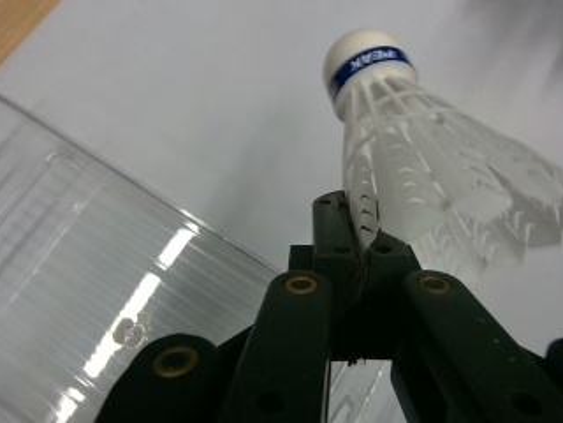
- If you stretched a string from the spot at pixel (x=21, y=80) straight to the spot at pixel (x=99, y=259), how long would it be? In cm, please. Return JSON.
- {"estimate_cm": 15.5}
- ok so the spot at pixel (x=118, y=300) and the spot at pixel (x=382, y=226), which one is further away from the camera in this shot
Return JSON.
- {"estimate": "spot at pixel (x=118, y=300)"}
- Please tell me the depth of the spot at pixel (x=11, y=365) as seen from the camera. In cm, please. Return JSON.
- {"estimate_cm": 24.7}
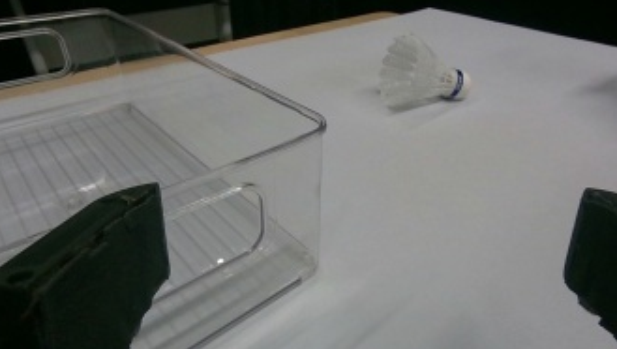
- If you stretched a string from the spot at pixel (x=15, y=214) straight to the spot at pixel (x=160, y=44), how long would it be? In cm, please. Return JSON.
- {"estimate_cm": 12.8}
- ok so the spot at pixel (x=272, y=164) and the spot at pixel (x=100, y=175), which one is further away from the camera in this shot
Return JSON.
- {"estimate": "spot at pixel (x=100, y=175)"}
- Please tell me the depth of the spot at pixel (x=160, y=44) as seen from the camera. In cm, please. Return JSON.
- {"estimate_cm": 25.7}
